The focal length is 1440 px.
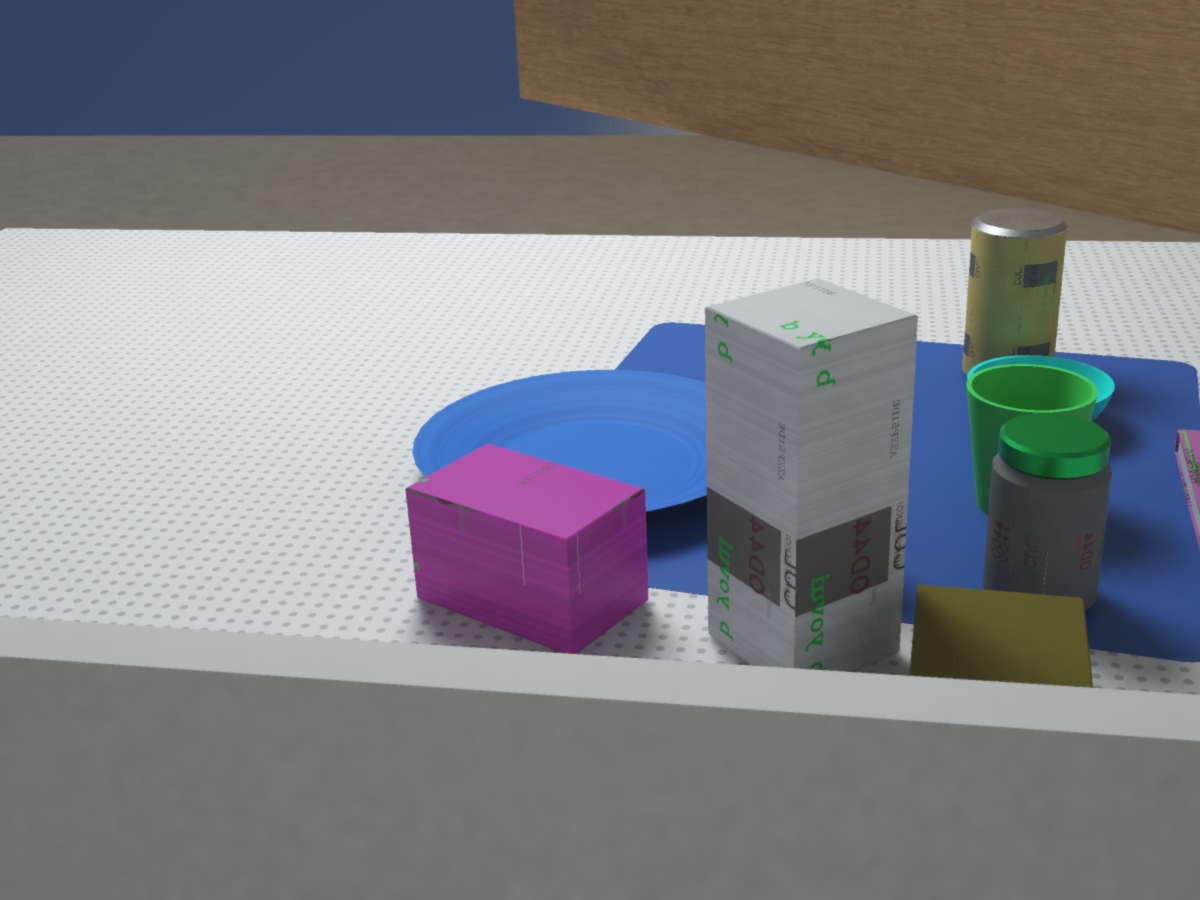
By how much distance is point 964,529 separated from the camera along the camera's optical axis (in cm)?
86.9

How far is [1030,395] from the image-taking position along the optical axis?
897 millimetres

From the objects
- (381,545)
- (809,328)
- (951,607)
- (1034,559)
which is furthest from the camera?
(381,545)

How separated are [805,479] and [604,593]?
150 mm

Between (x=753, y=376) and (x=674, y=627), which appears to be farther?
(x=674, y=627)

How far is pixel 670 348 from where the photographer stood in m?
1.168

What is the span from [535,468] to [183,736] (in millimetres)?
415

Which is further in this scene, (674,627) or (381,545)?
(381,545)

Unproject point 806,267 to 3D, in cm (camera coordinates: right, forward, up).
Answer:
(19.4, 134.8, 17.1)

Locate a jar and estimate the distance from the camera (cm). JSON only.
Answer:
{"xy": [1048, 507], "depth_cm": 73.9}

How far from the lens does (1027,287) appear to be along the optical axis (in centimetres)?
102.1

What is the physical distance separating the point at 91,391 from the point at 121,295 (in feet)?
0.811

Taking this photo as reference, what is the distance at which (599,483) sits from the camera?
30.93 inches

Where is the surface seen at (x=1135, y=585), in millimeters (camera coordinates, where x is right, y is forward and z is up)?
(299, 802, -76)

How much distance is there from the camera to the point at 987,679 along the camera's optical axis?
648 mm

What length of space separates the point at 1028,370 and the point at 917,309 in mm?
344

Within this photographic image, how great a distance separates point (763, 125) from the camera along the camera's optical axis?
5123 millimetres

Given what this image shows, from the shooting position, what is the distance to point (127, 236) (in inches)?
60.71
